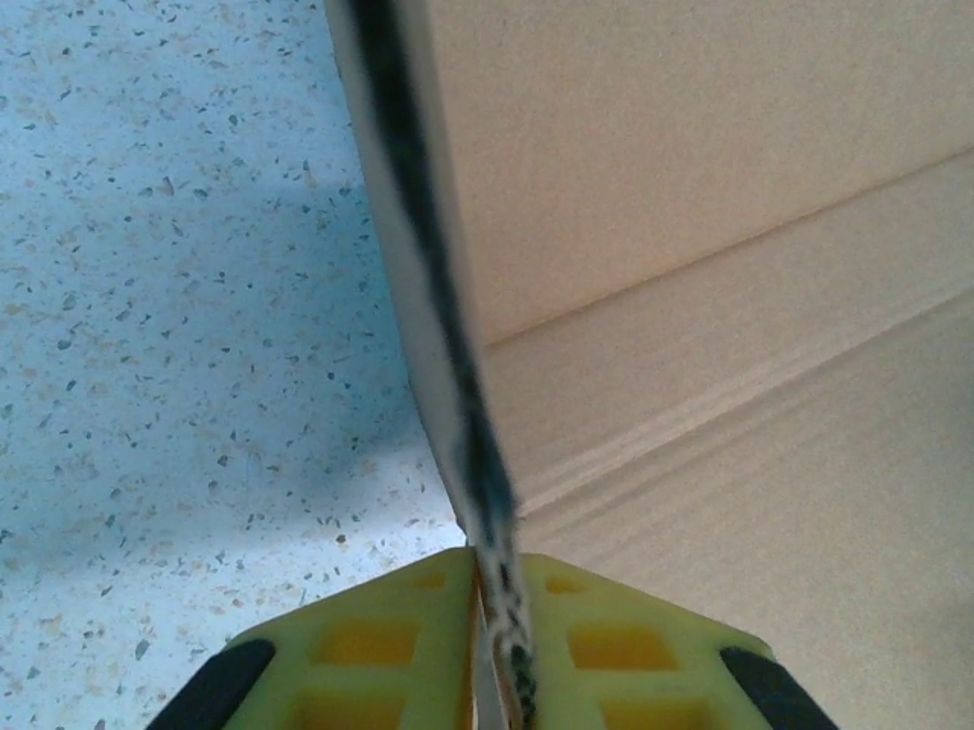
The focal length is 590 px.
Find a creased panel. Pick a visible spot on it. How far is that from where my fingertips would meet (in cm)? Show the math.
Where the fingertips would meet: pixel (494, 581), depth ~ 9.3 cm
Creased panel: pixel (732, 304), depth ~ 19.5 cm
Forward = object depth - fingertip depth = 19.5 - 9.3 = 10.2 cm
Right of the fingertips ~ 8.0 cm
Down from the fingertips ~ -5.4 cm
Straight-line distance = sqrt(forward**2 + right**2 + down**2) = sqrt(10.2**2 + 8.0**2 + (-5.4)**2) = 14.0 cm
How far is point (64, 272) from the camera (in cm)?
16.1
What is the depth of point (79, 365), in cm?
15.7
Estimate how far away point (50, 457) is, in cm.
15.1
